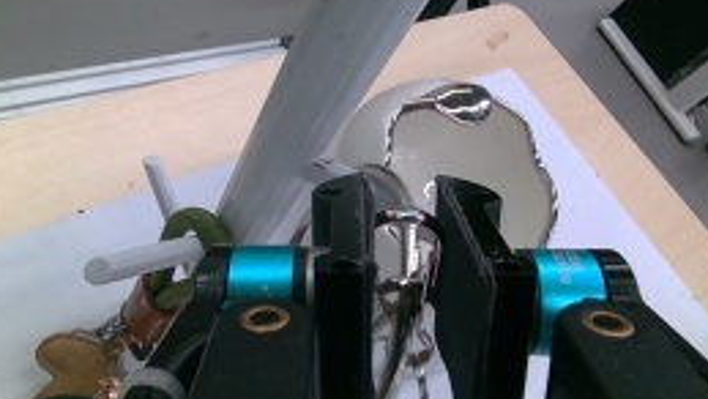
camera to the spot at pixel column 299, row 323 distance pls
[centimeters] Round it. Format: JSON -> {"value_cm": 7}
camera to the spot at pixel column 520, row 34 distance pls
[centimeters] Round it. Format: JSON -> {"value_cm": 63}
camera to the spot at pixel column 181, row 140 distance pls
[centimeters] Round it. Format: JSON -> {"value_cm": 39}
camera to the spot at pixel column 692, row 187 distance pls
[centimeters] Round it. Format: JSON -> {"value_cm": 177}
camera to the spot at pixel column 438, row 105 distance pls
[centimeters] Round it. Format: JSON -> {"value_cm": 30}
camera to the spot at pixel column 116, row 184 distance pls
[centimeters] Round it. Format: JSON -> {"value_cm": 35}
